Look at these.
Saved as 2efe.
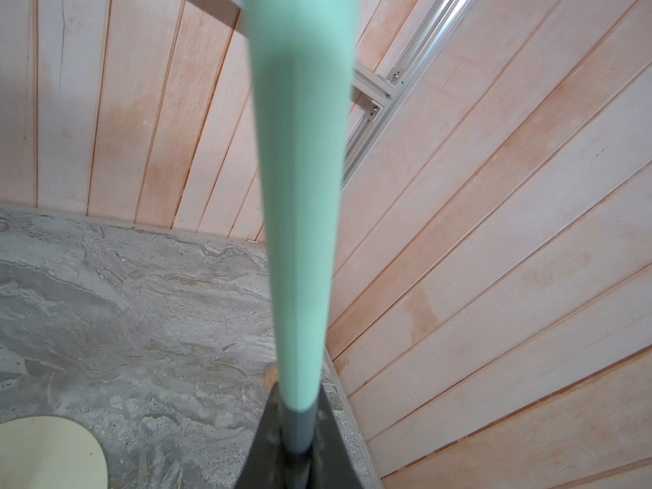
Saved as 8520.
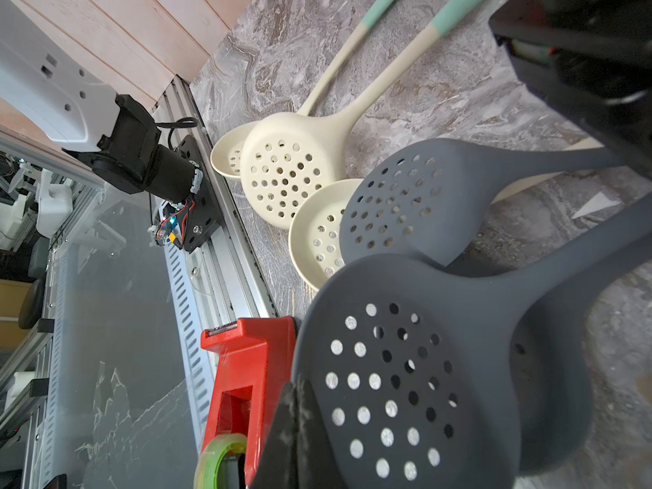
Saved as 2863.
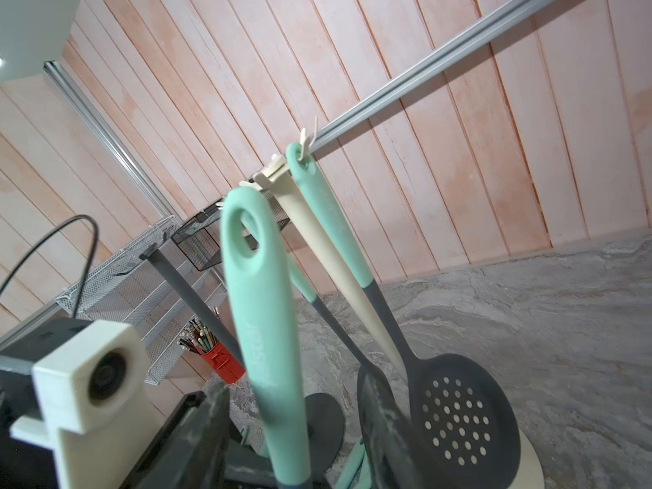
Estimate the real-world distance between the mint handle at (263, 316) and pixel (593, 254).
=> 60.7 cm
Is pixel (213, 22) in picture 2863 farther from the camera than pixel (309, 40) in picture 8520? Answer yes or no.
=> Yes
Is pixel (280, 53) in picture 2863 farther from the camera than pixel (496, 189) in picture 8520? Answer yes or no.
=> Yes
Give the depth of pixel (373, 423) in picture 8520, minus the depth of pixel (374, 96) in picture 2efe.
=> -37.8 cm
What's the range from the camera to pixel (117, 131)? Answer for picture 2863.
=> 79.9 cm
